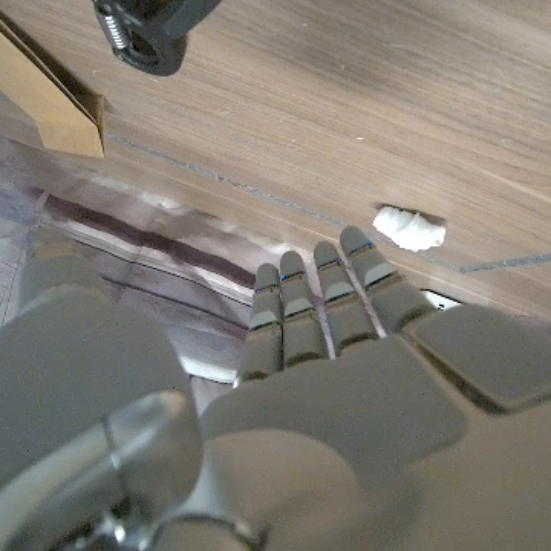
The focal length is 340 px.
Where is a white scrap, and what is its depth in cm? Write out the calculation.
Pixel: (412, 231)
Edges: (378, 214), (438, 245)
Span in the image = sqrt((438 - 378)^2 + (245 - 214)^2) = 68 px
Actual span: about 7.2 cm
Depth = focal length * actual span / span in the image = 340 * 7.2 / 68 = 36.0 cm
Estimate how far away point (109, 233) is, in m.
0.691
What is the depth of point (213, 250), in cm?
71.9
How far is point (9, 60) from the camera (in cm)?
31.2
